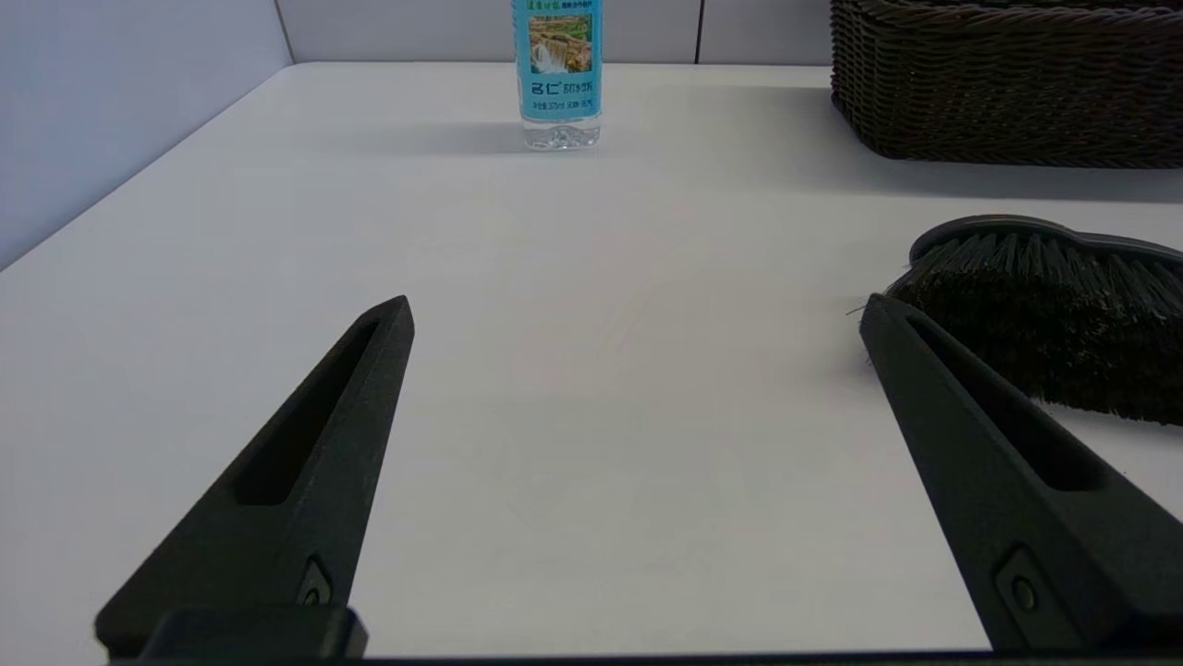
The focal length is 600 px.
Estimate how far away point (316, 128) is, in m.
0.47
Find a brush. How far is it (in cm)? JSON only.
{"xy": [1045, 314], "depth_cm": 22.5}
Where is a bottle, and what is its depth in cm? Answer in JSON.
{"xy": [558, 74], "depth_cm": 39.2}
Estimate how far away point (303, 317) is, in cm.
28.5
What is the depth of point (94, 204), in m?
0.37
